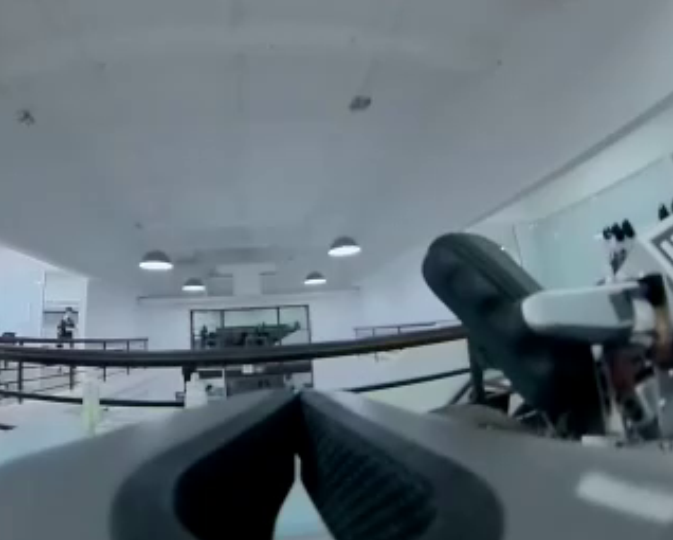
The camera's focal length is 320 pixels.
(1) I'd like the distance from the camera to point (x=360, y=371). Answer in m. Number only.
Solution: 8.622
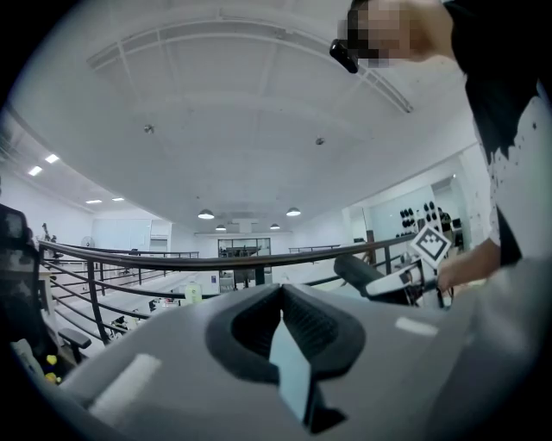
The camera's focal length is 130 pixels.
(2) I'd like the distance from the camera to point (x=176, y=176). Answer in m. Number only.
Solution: 3.499
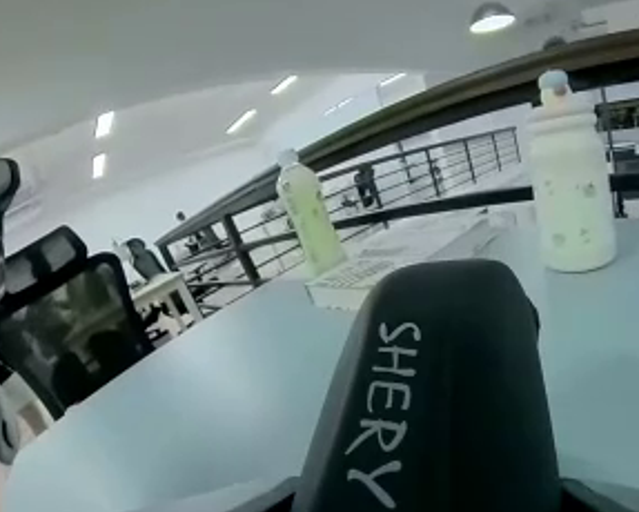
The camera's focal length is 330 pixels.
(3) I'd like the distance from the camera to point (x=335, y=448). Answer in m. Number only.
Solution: 0.091
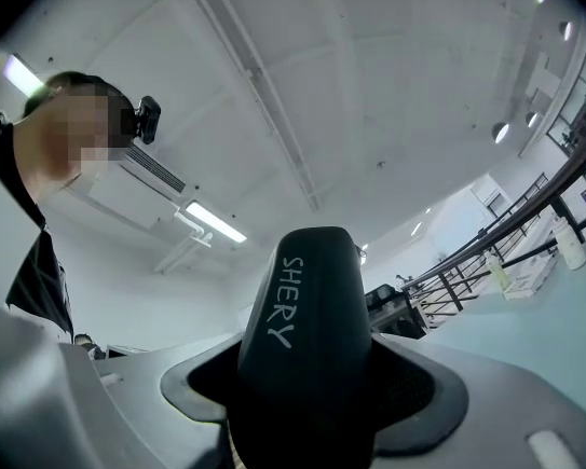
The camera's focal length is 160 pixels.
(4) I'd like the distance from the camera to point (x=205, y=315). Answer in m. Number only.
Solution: 2.949
